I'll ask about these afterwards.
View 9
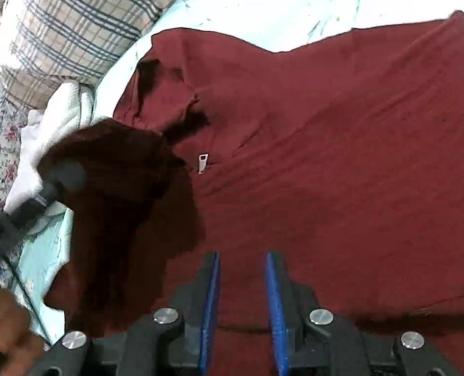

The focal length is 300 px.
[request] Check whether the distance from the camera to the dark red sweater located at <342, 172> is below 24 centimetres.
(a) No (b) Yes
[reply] b
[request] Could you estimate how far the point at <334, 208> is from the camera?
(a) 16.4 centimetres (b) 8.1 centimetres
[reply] a
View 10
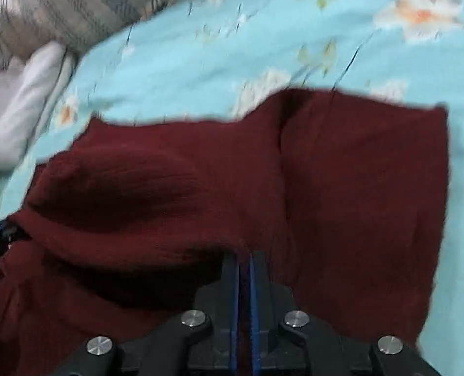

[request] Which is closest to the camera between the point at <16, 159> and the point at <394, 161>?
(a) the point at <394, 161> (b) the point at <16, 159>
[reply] a
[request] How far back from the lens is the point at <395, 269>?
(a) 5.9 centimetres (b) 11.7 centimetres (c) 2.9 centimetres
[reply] b
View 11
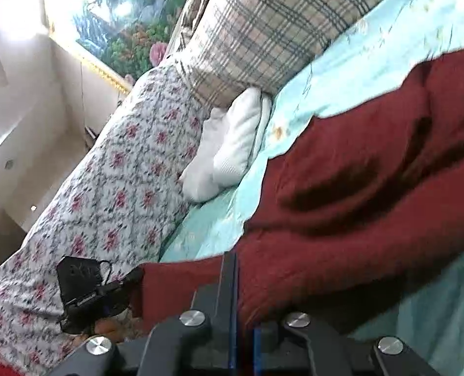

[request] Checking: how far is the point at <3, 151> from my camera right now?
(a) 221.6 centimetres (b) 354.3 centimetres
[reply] a
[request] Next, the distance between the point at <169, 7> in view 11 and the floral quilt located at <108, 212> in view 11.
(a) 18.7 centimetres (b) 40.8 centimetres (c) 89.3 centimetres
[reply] c
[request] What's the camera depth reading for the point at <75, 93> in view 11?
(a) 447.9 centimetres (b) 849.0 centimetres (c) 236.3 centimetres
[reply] c
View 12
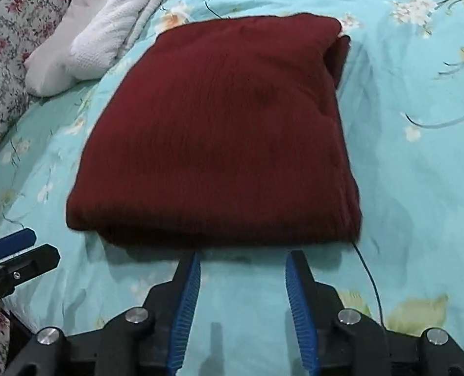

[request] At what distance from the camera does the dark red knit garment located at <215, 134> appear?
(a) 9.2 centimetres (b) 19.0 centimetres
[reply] b
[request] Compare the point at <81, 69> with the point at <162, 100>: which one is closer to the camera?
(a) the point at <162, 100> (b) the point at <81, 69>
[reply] a
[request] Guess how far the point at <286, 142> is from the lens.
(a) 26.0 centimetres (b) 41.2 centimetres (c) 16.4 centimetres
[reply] c
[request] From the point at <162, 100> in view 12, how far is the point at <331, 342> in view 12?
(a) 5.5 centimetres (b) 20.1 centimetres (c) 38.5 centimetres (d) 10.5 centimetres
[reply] b
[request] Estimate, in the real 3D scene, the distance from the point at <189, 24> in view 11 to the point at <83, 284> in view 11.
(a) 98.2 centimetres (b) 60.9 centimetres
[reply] a
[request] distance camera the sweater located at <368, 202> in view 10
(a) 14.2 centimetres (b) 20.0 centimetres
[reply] a
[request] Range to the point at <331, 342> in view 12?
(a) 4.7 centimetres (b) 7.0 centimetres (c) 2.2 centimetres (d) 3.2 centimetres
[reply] b
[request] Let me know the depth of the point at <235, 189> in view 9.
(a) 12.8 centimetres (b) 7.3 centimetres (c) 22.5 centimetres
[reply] c
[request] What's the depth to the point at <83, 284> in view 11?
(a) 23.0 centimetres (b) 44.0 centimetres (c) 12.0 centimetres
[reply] b
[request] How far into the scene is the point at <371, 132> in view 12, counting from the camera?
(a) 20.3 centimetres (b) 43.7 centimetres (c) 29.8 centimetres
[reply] a
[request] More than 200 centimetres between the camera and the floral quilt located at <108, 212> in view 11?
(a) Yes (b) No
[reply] b
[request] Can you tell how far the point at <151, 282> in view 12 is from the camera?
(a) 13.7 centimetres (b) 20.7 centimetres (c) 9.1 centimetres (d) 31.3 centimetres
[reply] b
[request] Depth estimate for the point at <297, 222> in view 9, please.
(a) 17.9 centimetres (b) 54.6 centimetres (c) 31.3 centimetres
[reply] a
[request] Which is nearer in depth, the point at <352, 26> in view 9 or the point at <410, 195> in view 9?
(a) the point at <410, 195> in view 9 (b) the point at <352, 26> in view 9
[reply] a
